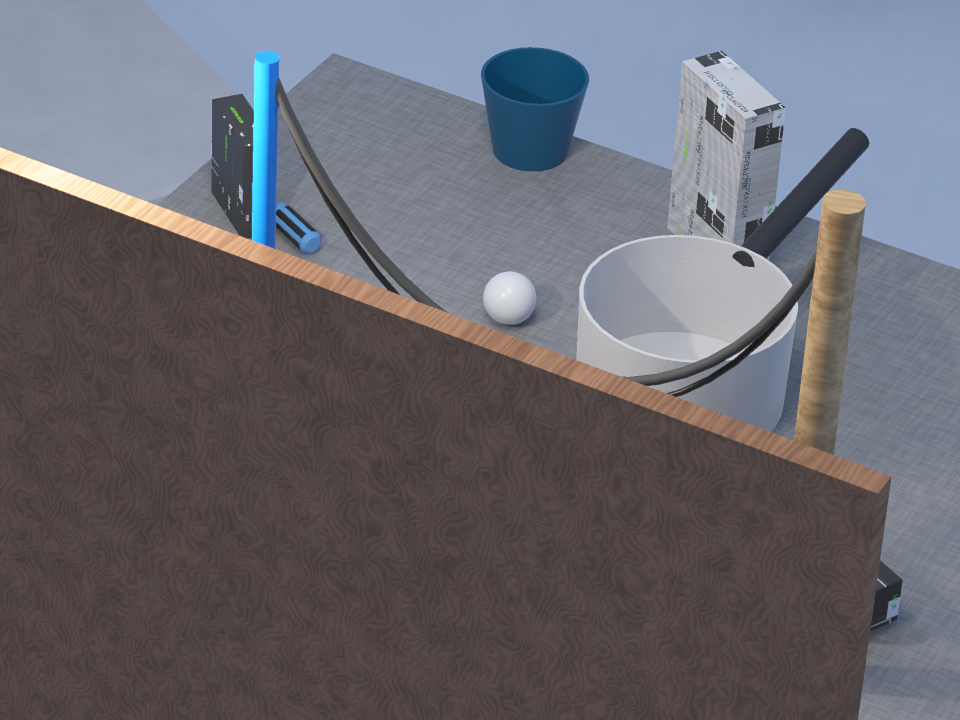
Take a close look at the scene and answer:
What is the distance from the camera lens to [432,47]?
17.015 feet

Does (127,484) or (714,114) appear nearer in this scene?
(127,484)

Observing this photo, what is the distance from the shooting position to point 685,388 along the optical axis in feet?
9.09

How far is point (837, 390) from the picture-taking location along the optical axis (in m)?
2.73

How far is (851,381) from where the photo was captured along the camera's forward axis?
3.19m

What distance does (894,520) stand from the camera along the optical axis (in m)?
3.05

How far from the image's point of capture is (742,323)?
319.9cm

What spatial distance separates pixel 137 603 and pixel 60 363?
0.20 metres

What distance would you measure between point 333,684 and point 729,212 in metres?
0.66

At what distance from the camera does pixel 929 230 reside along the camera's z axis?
4.90 meters

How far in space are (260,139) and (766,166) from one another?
25.04 inches

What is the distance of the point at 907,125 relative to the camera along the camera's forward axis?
5091 millimetres

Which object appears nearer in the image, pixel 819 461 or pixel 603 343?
pixel 819 461

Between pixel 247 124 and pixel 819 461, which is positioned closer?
pixel 819 461

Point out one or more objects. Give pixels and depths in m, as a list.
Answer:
- box (724, 151): 3.232 m
- cup (533, 105): 3.354 m

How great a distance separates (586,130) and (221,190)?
1755 millimetres

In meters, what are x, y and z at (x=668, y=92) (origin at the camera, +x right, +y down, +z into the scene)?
(0.241, -0.342, 5.126)

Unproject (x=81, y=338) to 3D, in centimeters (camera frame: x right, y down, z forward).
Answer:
(-27.1, -1.5, 272.4)
